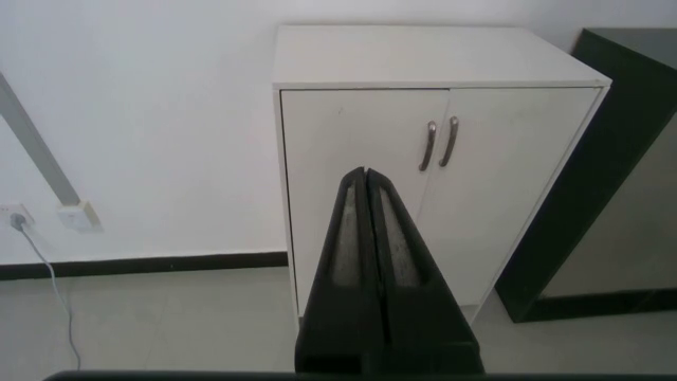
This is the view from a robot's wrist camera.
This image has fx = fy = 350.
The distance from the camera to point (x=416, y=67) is 0.55 m.
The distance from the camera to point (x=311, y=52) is 0.58 m.
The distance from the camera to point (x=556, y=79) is 0.55 m.
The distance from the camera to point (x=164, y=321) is 1.08 m.
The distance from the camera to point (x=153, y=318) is 1.09 m.
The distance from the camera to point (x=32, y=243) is 1.06 m.
